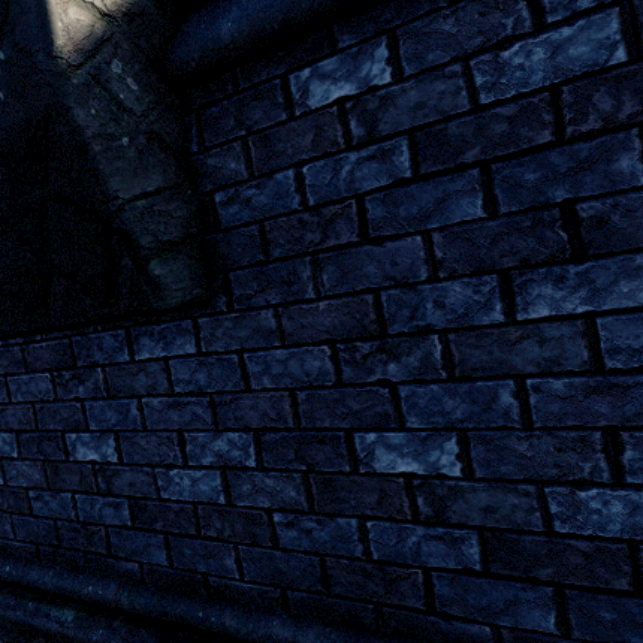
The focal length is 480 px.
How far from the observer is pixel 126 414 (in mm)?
2105

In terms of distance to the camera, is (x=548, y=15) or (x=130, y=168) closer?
(x=548, y=15)

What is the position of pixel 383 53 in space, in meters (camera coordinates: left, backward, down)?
(-0.18, -1.38, -0.80)

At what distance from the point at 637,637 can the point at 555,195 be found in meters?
1.19

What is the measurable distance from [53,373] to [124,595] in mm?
1063

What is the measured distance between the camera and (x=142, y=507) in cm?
215

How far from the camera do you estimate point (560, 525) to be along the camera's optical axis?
1401 millimetres

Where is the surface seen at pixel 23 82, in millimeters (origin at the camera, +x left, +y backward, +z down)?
(870, -1315, -697)

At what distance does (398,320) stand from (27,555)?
8.09 ft

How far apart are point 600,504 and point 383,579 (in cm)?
73

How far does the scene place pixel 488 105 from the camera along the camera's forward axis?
1284mm

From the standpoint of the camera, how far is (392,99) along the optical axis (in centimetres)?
139

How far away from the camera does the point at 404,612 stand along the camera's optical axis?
1662mm

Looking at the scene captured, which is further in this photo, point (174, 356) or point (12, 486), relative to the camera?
point (12, 486)

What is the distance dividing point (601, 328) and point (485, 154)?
55 cm

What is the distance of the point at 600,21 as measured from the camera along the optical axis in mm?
1145

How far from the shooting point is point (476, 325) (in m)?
1.40

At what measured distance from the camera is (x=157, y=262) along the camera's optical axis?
5.04 feet

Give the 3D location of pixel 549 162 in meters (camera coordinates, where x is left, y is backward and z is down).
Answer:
(-0.60, -1.25, -0.42)

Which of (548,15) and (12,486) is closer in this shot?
(548,15)

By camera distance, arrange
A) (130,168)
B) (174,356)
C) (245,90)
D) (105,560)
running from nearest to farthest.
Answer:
1. (130,168)
2. (245,90)
3. (174,356)
4. (105,560)

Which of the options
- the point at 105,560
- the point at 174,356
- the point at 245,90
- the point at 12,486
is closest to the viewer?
the point at 245,90

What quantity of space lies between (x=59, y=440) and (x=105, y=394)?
449 mm
